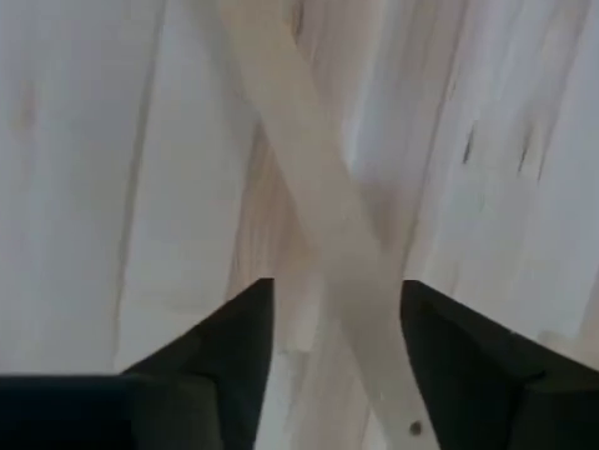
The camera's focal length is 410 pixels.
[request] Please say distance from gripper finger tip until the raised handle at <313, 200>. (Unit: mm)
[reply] 76 mm
